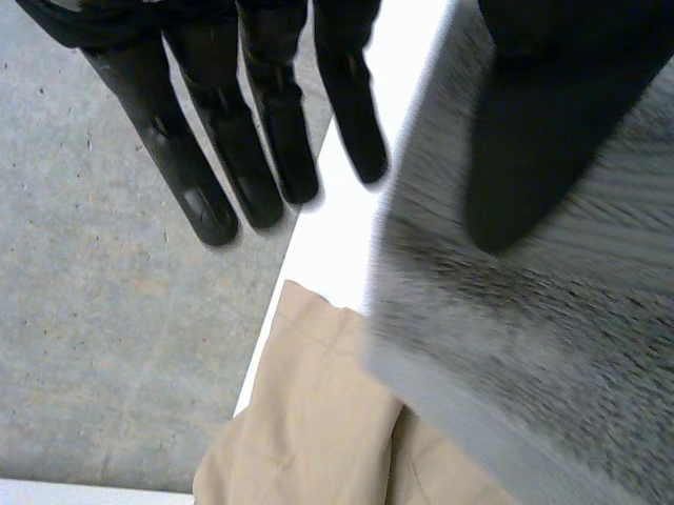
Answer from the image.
1. Which has the larger distance to the camera, the spot at pixel column 115, row 102 or the spot at pixel column 290, row 402? Answer in a sentence.
That would be the spot at pixel column 115, row 102.
2. Need depth of the spot at pixel column 302, row 422 from the camera. Tell me briefly.
Roughly 25.8cm.
3. Figure out the depth difference between the spot at pixel column 239, row 290 and the closer spot at pixel column 387, row 40
Tell me briefly.
About 11.7cm further away.
4. What is the depth value of the spot at pixel column 324, row 144? Answer in a sentence.
It's 54.6cm away.
5. Any idea how far the spot at pixel column 290, row 402 is from the spot at pixel column 12, row 358? Answer in a sentence.
It comes to 38.1cm.
6. Estimate the distance that separates the spot at pixel column 115, row 102 and the spot at pixel column 239, row 290. Tell me briefly.
Just about 26.7cm.
7. What distance is the spot at pixel column 12, row 358 from the camera at? Answer in a sentence.
The spot at pixel column 12, row 358 sits about 46.6cm away.
